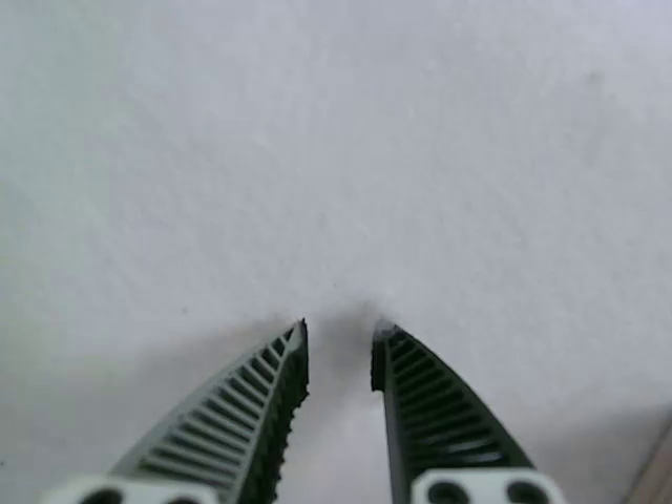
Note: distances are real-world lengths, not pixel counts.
The vector from the spot at pixel (240, 36) to the spot at pixel (39, 168) has a length of 2.7 inches.
From the spot at pixel (227, 476) to the spot at pixel (448, 214) it is 3.3 inches.
Measured from the camera, the spot at pixel (448, 214) is 5.1 inches away.
The range from the camera to the spot at pixel (240, 36) is 4.9 inches.
Seen from the camera, the spot at pixel (39, 168) lies at a depth of 5.3 inches.
Going straight from the spot at pixel (488, 227) to the spot at pixel (588, 270) covers 1.1 inches.
The photo places the spot at pixel (488, 227) at a depth of 5.0 inches.
